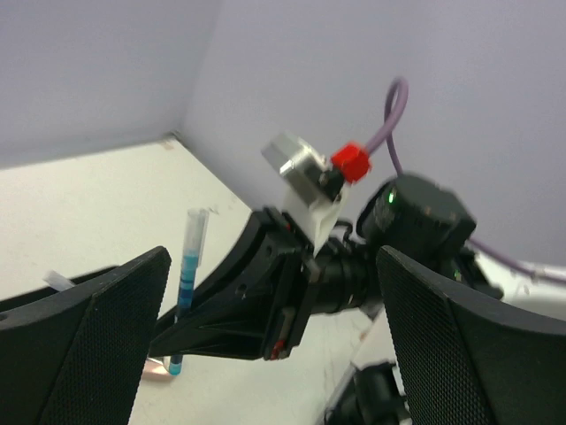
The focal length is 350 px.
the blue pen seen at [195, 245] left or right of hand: left
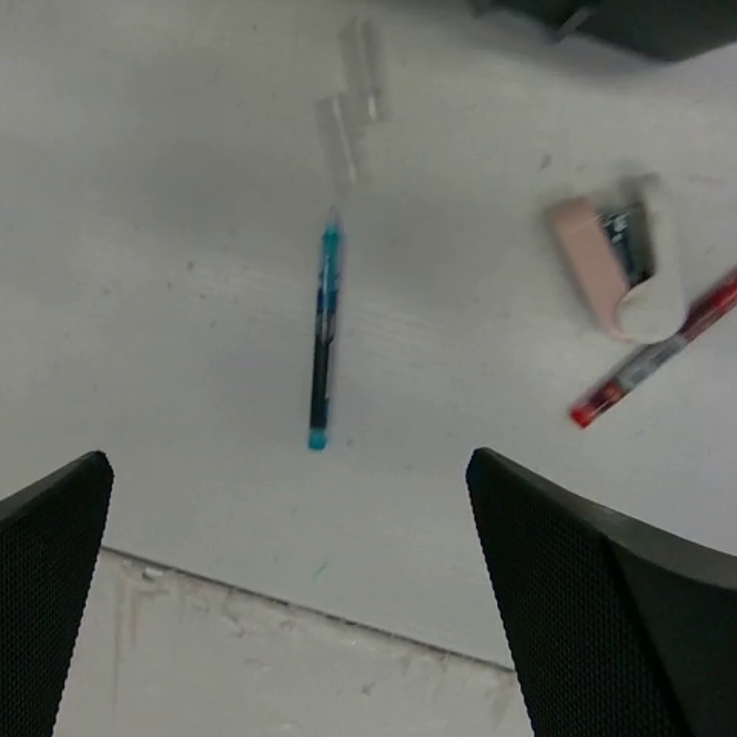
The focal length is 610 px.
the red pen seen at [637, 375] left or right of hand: right
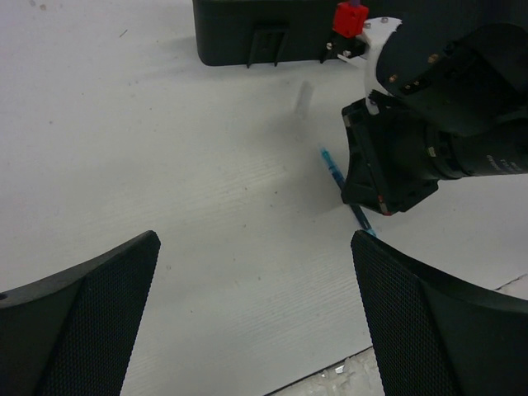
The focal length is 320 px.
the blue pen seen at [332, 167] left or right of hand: right
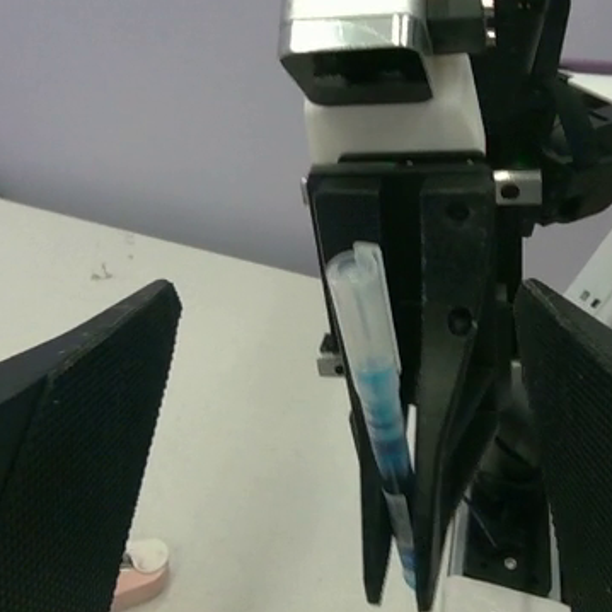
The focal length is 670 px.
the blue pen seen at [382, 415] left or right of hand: right
